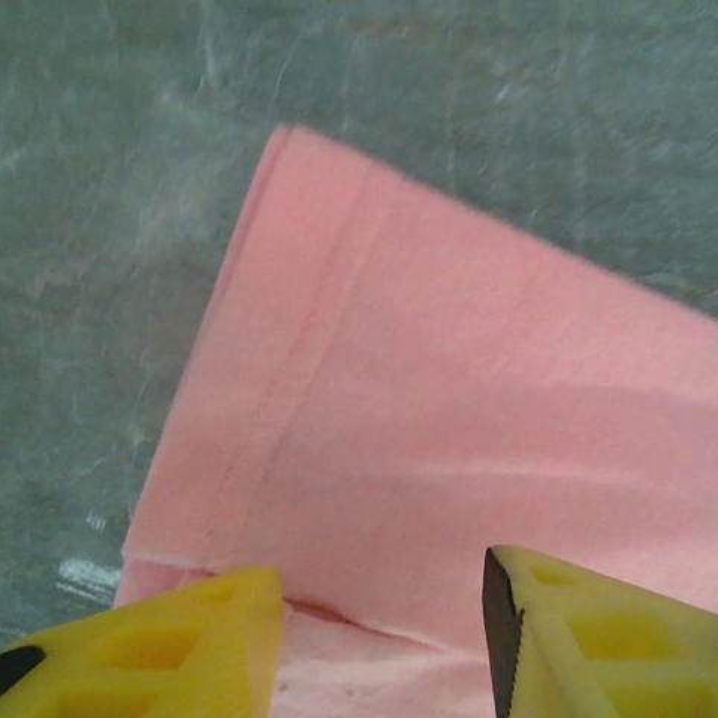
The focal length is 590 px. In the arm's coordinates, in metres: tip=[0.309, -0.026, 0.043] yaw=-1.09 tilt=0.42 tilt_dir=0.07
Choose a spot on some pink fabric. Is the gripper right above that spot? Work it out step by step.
Pink fabric: pixel (419, 388)
Where the gripper would land: (356, 510)
Gap right in the picture ≈ 0.014 m
Gap up in the picture ≈ 0.027 m
Picture right, in the arm's axes = (cos(yaw), sin(yaw)) = (cos(-1.09), sin(-1.09)) = (0.462, -0.887)
Picture up, in the arm's axes = (-sin(yaw), cos(yaw)) = (0.887, 0.462)
Move = gap right × picture right + gap up × picture up = 0.014 × (0.462, -0.887) + 0.027 × (0.887, 0.462) = (0.030, 0.000) m
Goal = tip + move = (0.309, -0.026) + (0.030, 0.000) = (0.339, -0.026) m
Distance to move = √(0.030² + 0.000²) = 0.030 m
Lined up (within 0.02 m)? 0.030 ≥ 0.02, so no
